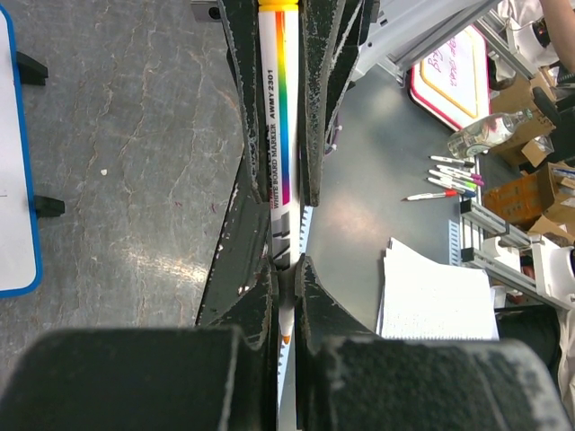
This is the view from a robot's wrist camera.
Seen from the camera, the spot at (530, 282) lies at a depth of 81 centimetres.
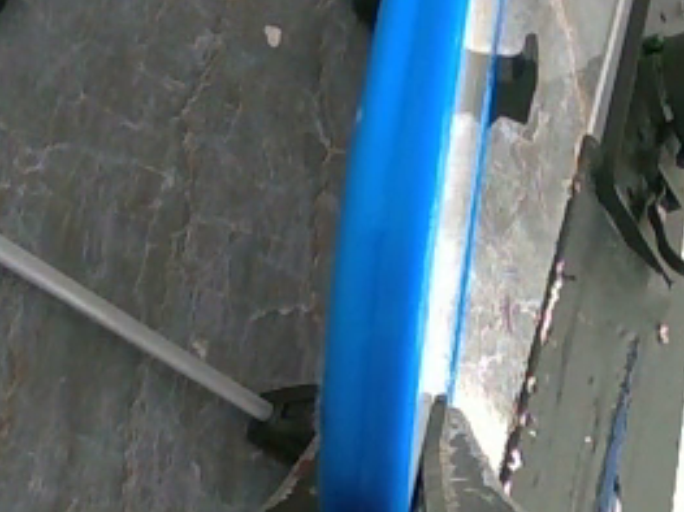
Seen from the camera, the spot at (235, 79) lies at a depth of 28 centimetres.
